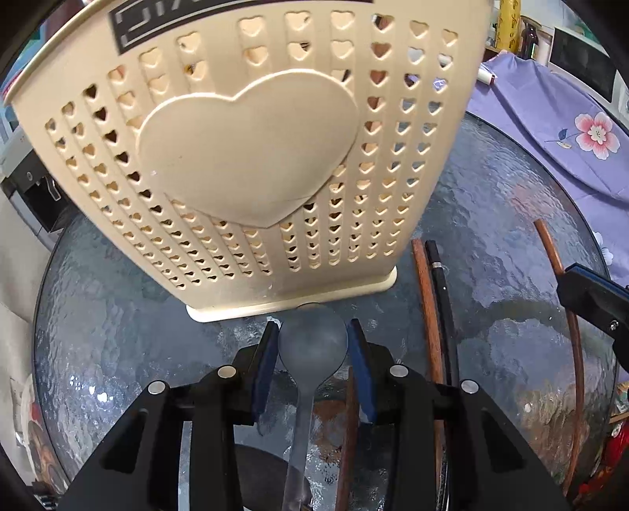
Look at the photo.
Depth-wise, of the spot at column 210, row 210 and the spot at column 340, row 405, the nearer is the spot at column 210, row 210.
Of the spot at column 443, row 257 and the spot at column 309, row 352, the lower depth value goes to the spot at column 309, row 352.
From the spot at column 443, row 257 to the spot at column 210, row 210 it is 15.3 centimetres.
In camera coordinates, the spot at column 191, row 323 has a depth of 13.6 centimetres.
